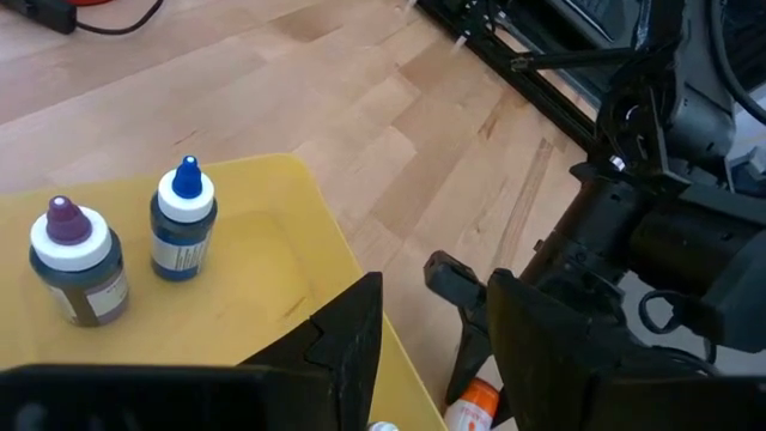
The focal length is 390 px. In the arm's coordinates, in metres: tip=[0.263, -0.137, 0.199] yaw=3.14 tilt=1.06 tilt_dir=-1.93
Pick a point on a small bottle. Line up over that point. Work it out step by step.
Small bottle: at (76, 252)
Spot straight below the gripper: (238, 401)
Error right in the image ≈ -0.102 m
Error up in the image ≈ 0.038 m
Image right, in the arm's axes = (cos(yaw), sin(yaw)) = (cos(3.14), sin(3.14)) = (-1.000, 0.002)
Image up, in the arm's axes = (-sin(yaw), cos(yaw)) = (-0.002, -1.000)
Move = error right · image right + error up · image up = -0.102 · (-1.000, 0.002) + 0.038 · (-0.002, -1.000) = (0.102, -0.038) m
New position = tip + move = (0.263, -0.137) + (0.102, -0.038) = (0.365, -0.175) m
Length of the move = √(0.102² + (-0.038)²) = 0.109 m
Lined up to begin with (within 0.02 m)? 0.109 ≥ 0.02, so no
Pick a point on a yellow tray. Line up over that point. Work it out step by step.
Yellow tray: at (280, 265)
Spot straight below the gripper: (238, 401)
Error right in the image ≈ 0.011 m
Error up in the image ≈ 0.103 m
Image right, in the arm's axes = (cos(yaw), sin(yaw)) = (cos(3.14), sin(3.14)) = (-1.000, 0.002)
Image up, in the arm's axes = (-sin(yaw), cos(yaw)) = (-0.002, -1.000)
Move = error right · image right + error up · image up = 0.011 · (-1.000, 0.002) + 0.103 · (-0.002, -1.000) = (-0.011, -0.103) m
New position = tip + move = (0.263, -0.137) + (-0.011, -0.103) = (0.252, -0.240) m
Length of the move = √((-0.011)² + (-0.103)²) = 0.104 m
Lined up to begin with (within 0.02 m)? 0.104 ≥ 0.02, so no
